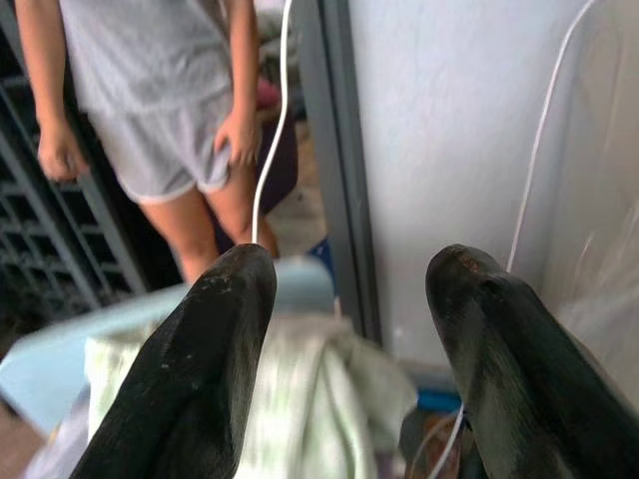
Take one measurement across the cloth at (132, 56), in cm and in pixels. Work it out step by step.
True size ~ 31.6 cm
Edge pixels: (69, 56), (229, 56)
Size in pixels = 229 - 69 = 160 px
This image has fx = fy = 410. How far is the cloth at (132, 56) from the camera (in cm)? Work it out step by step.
Distance = focal length * true size / size in pixels = 410 * 31.6 / 160 = 81.0 cm
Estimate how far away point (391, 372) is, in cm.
32.2
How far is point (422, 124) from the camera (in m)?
0.717
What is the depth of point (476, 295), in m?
0.077
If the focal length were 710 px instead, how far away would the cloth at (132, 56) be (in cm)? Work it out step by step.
Distance = focal length * true size / size in pixels = 710 * 31.6 / 160 = 140.2 cm
